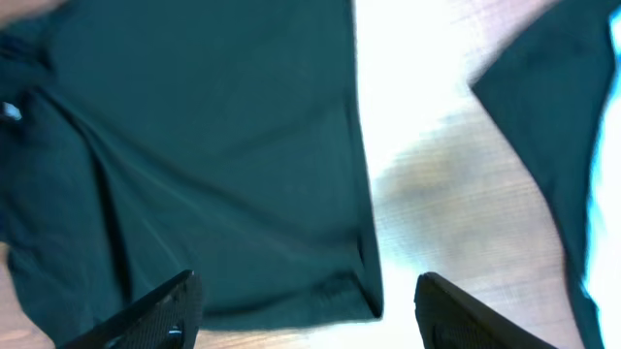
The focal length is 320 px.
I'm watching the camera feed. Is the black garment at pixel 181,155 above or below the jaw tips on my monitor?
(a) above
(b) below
a
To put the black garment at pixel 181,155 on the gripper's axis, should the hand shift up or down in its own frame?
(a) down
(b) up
a
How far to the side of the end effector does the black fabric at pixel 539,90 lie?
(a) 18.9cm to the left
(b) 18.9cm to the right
b
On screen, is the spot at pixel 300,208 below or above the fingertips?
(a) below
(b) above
b
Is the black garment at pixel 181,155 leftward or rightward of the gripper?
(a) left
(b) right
a
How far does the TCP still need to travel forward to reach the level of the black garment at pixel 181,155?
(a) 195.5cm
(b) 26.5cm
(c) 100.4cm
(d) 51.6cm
b
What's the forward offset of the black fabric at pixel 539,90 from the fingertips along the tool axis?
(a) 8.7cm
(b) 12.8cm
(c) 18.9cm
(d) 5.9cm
c
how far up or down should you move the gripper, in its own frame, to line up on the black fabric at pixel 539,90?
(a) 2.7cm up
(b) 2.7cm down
a
